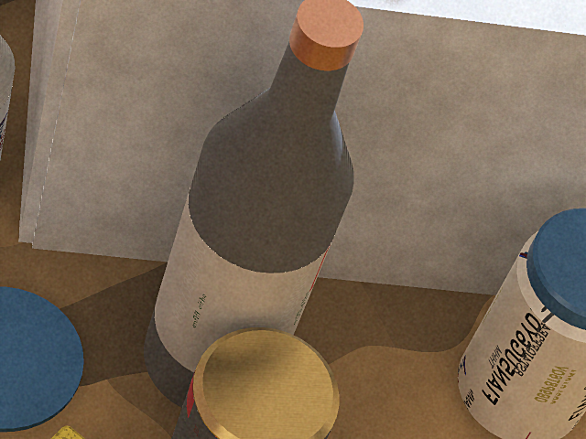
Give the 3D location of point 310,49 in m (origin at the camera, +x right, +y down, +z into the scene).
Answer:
(0.008, -0.075, 0.912)

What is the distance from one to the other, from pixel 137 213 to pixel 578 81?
0.844ft

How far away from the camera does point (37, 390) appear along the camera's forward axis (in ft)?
3.676

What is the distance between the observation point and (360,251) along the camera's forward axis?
1182mm

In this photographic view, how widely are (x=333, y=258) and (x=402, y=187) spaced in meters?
0.079

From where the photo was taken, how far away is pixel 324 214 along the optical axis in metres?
0.992

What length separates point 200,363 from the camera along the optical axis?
3.381ft

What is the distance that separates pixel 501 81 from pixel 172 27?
0.170 m

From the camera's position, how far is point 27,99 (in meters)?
1.230

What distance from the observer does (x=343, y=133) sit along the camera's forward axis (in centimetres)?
108.6

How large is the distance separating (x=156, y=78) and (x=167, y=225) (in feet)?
0.440

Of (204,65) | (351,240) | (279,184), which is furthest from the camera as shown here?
(351,240)

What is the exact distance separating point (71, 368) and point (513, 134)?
0.888 ft

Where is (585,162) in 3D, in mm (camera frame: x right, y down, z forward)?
(156, -31, 1111)

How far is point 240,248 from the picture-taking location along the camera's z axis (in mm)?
1003

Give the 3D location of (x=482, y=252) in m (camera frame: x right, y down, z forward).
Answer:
(0.108, 0.019, 1.184)

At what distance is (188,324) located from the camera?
1.076 meters

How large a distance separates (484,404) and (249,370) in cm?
17.7

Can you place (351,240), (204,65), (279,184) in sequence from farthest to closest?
(351,240) > (204,65) > (279,184)

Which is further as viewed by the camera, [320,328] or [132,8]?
[320,328]

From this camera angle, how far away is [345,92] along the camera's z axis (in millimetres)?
1057

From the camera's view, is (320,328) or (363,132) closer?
(363,132)
